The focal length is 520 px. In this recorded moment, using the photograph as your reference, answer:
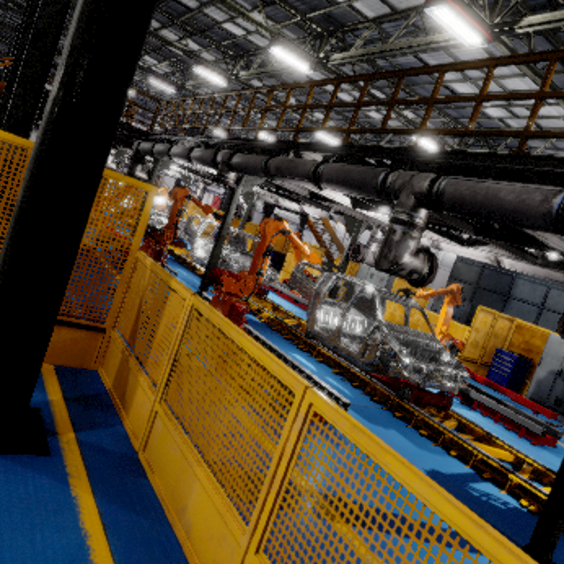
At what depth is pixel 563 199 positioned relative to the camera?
499 cm

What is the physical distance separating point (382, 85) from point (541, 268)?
43.7ft

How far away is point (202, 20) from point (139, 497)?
857 inches

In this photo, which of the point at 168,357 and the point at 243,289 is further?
the point at 243,289

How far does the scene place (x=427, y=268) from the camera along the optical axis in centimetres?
726

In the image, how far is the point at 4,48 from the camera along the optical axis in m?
50.8

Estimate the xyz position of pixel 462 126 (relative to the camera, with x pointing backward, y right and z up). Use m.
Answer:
(-21.43, 7.71, 6.56)

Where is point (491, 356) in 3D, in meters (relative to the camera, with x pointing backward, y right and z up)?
(-16.04, 6.85, -2.42)

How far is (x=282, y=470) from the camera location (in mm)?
2875

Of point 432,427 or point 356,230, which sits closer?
point 432,427

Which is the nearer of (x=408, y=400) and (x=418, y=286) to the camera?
(x=418, y=286)

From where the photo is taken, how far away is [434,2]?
1055 cm

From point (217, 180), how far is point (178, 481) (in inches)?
389

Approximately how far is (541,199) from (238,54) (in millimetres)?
21841

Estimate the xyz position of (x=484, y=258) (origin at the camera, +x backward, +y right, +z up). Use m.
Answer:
(-11.41, 4.68, 0.53)

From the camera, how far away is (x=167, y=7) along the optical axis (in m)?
22.3

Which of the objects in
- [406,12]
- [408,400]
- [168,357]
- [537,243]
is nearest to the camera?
[168,357]

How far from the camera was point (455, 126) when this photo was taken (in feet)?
72.6

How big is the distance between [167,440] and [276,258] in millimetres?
24649

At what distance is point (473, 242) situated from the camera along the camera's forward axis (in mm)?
11526

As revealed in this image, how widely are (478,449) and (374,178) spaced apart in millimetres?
4291

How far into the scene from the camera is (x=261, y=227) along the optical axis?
32.9ft

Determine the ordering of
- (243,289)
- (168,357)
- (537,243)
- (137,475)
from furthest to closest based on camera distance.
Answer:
(243,289), (537,243), (168,357), (137,475)
